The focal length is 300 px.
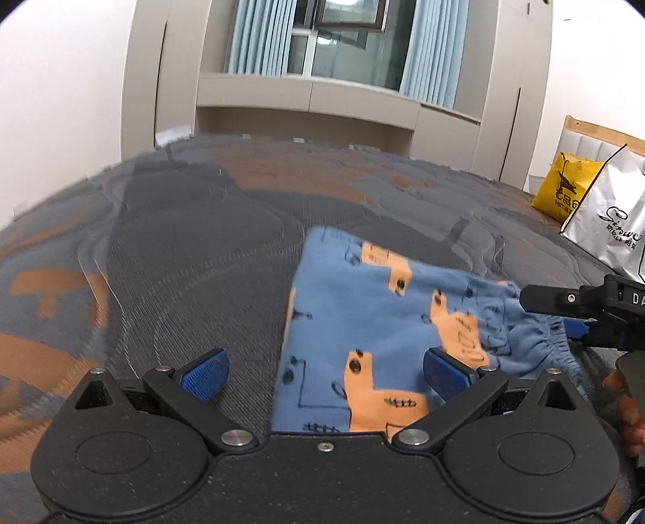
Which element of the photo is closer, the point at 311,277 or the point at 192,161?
the point at 311,277

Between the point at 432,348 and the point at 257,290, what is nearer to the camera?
the point at 432,348

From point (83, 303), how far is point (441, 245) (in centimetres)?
41.1

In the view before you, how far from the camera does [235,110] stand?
177.8 centimetres

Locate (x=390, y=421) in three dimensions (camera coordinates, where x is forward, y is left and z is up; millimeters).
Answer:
(122, -27, -63)

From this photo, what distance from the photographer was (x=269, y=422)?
0.140m

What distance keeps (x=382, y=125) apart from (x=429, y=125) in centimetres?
40.1

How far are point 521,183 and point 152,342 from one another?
2451 mm

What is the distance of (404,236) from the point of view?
15.69 inches

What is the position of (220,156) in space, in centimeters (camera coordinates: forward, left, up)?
(70.6, 28.4, 32.3)

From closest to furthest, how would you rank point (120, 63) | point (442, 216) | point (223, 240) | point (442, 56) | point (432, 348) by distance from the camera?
point (432, 348)
point (223, 240)
point (442, 216)
point (120, 63)
point (442, 56)

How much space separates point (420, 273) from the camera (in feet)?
0.731

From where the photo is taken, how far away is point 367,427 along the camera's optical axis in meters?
0.117

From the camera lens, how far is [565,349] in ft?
0.568

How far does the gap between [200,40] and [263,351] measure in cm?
193.7

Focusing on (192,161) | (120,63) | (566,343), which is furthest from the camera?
(120,63)

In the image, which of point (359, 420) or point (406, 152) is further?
point (406, 152)

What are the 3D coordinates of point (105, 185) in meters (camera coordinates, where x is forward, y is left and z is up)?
(0.433, 0.425, 0.180)

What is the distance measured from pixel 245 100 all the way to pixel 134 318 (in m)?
1.729

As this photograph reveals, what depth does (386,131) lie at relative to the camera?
1968 mm

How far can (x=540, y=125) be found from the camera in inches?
64.18

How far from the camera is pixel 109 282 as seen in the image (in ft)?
0.689

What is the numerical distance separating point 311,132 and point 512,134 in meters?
1.463
